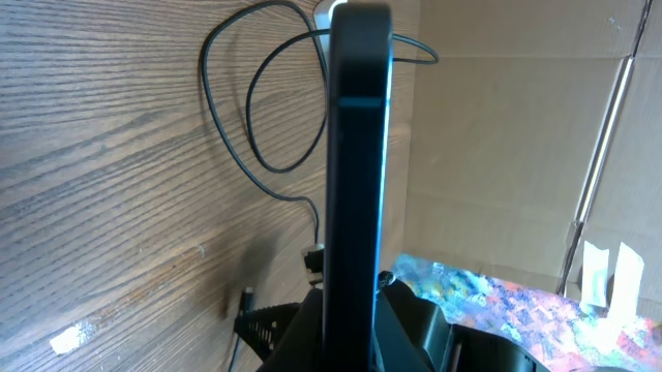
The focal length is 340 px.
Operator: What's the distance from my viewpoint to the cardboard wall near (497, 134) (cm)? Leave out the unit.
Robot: 84
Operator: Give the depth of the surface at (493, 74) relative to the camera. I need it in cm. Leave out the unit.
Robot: 80
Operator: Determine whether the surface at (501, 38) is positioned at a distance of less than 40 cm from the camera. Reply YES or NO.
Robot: NO
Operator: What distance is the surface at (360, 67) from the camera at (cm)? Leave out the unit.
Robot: 5
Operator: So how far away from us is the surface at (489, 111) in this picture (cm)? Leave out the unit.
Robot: 83
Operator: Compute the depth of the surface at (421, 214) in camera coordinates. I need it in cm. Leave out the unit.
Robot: 100
